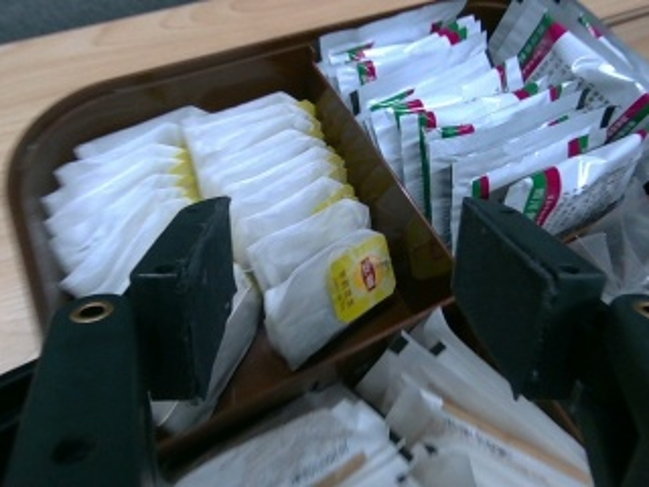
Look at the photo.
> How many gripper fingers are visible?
Two gripper fingers.
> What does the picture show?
Two black gripper fingers are held over a brown divided tray filled with tea bags and other small packets.
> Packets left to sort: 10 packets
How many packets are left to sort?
There are 10 packets left to sort.
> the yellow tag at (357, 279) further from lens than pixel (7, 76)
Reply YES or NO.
NO.
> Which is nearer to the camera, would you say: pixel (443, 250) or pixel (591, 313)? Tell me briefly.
Pixel (591, 313), I think.
